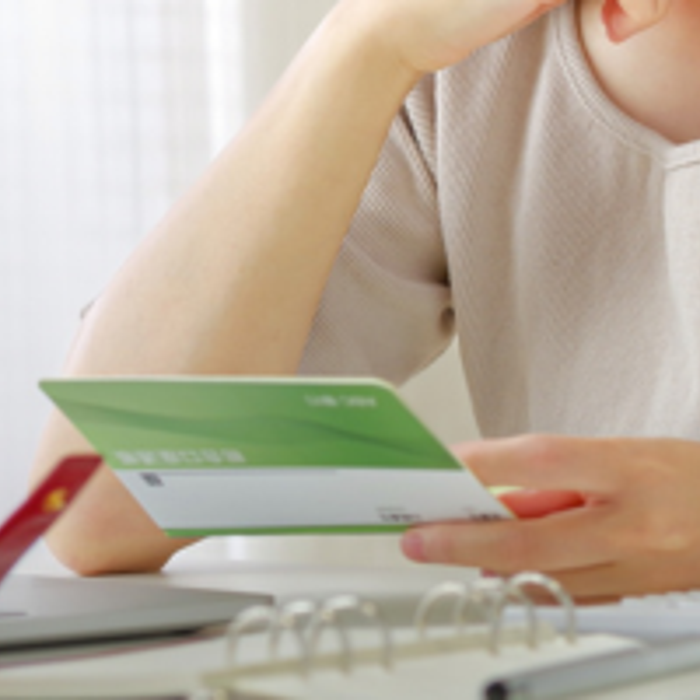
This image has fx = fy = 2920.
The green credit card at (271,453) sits 654 mm from the camera.
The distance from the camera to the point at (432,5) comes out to 967 mm.
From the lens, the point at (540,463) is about 716 mm away.
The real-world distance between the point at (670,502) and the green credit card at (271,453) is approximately 123 mm.
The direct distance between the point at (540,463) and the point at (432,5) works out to 289 mm.
